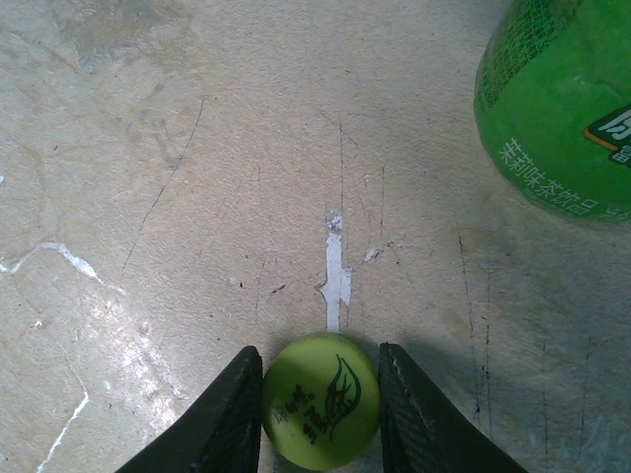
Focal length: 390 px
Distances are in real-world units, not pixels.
Quick check: how far is point (315, 397) from point (203, 249)? A rough figure will do.
51 mm
Compute the depth of point (315, 397) in camera coordinates. A rough figure will do.
The camera is 89 mm from point (315, 397).
What's the camera depth reading for point (525, 342)? A rough figure will do.
Somewhere near 101 mm.
